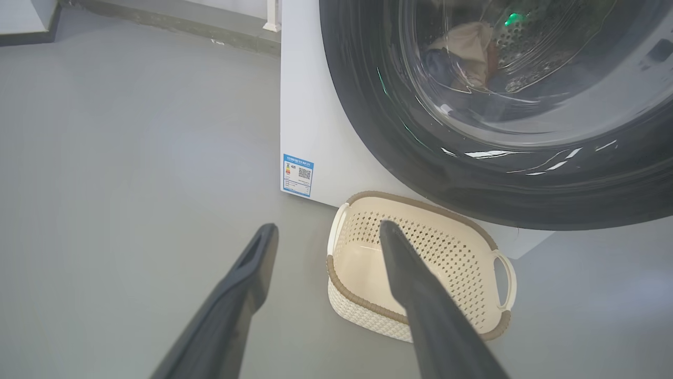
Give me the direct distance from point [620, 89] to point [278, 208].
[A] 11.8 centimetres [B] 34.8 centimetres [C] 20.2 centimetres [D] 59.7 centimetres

[D]

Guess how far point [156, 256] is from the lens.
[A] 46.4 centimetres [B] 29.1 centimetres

[A]

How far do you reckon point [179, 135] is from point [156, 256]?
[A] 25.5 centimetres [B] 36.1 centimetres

[B]

